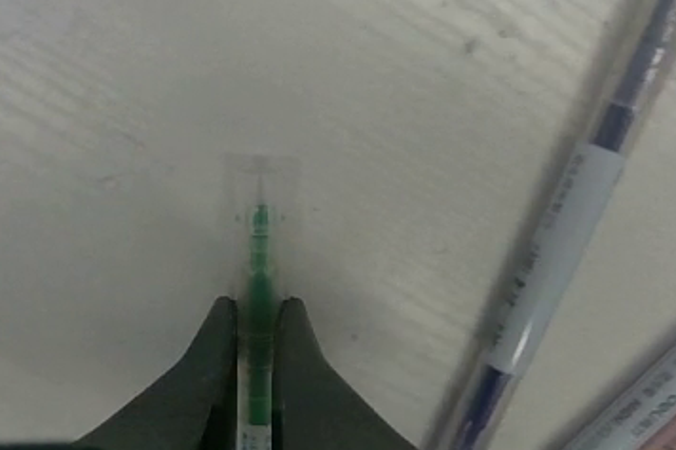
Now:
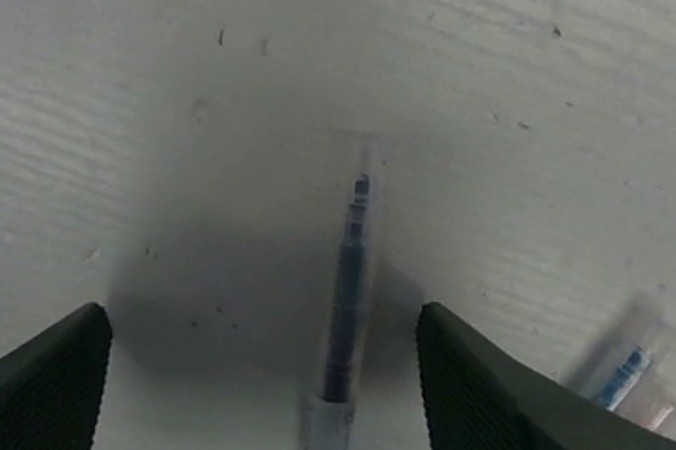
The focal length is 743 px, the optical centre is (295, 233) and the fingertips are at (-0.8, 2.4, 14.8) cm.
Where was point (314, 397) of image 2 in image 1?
[583, 144]
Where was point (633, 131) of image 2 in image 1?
out of view
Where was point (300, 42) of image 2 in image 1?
out of view
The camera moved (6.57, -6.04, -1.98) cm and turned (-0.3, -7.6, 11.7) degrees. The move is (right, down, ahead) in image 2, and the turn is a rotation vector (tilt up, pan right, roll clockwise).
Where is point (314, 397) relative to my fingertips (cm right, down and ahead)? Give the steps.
Match in image 1: (583, 144)
Lens distortion: small
Without the rotation = (583, 144) rotated by (0.3, 7.6, -11.7) degrees = (676, 64)
Disparity in x = 676 − 314 = 362 px
Pixels from centre = 676 − 295 = 381 px
Depth = (focal length × move right − pixels from centre × move ahead) / disparity = (743 × 6.57 − 381 × (-1.98)) / 362 = (4881.51 − (-754.38)) / 362 = 5635.89 / 362 = 15.6 cm
Right of the camera = (x − centre x) × depth / focal length = (314 − 295) × 15.6 / 743 = 0.4 cm
Down from the camera = (y − centre y) × depth / focal length = (397 − 233) × 15.6 / 743 = 3.4 cm
Offset = (right, down, depth) − fingertips = (0.4, 3.4, 15.6) − (-0.8, 2.4, 14.8) = (1.2, 1.0, 0.8) cm
Would closing now pinch that exact spot? maybe
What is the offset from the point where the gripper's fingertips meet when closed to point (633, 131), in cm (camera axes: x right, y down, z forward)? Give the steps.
Match in image 1: out of view, so can't triangulate
Estimated depth ≈ 13.8 cm
Right of the camera = (x − centre x) × depth / focal length = (633 − 295) × 13.8 / 743 = 6.3 cm
Down from the camera = (y − centre y) × depth / focal length = (131 − 233) × 13.8 / 743 = -1.9 cm
Offset = (right, down, depth) − fingertips = (6.3, -1.9, 13.8) − (-0.8, 2.4, 14.8) = (7.1, -4.3, -1.0) cm
Would closing now pinch that exact spot? no
